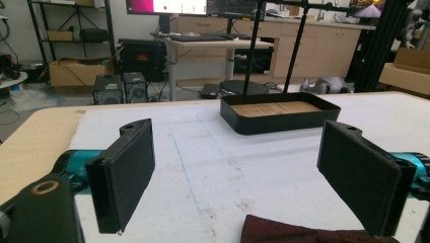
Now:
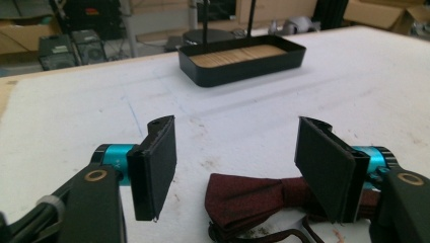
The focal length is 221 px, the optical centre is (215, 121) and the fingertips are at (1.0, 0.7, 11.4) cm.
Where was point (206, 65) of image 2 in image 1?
[244, 114]
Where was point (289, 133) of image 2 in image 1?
[322, 187]
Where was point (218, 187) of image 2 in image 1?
[254, 228]
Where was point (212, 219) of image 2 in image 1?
out of view
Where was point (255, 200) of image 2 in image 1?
out of view
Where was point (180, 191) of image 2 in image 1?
[216, 227]
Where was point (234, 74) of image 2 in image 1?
[270, 125]
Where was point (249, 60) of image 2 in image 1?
[285, 114]
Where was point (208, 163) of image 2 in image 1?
[243, 205]
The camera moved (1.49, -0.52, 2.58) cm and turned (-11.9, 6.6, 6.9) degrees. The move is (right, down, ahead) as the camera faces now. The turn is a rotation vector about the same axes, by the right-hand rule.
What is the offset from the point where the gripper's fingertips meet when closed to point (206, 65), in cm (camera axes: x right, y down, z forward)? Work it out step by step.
Match in image 1: (244, 114)
Lens distortion: small
Without the rotation = (244, 114) rotated by (11.9, -6.6, -6.9) degrees = (215, 65)
Parallax in x = 215 - 206 = 9 px, too small to triangulate
Depth ~ 34.8 cm
Right of the camera = (x - centre x) * depth / focal length = (206 - 215) * 34.8 / 221 = -1.4 cm
Down from the camera = (y - centre y) * depth / focal length = (65 - 121) * 34.8 / 221 = -8.8 cm
Offset = (right, down, depth) - fingertips = (-1.4, -8.8, 34.8) - (1.0, 0.7, 11.4) = (-2.4, -9.5, 23.4) cm
Between the fingers? no
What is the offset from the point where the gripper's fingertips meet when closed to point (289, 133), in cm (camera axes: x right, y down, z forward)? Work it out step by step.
Match in image 1: (322, 187)
Lens distortion: small
Without the rotation = (322, 187) rotated by (11.9, -6.6, -6.9) degrees = (293, 127)
Parallax in y = 127 - 133 = -6 px, too small to triangulate
Depth ~ 23.3 cm
Right of the camera = (x - centre x) * depth / focal length = (289 - 215) * 23.3 / 221 = 7.8 cm
Down from the camera = (y - centre y) * depth / focal length = (133 - 121) * 23.3 / 221 = 1.3 cm
Offset = (right, down, depth) - fingertips = (7.8, 1.3, 23.3) - (1.0, 0.7, 11.4) = (6.8, 0.6, 11.9) cm
Between the fingers? no
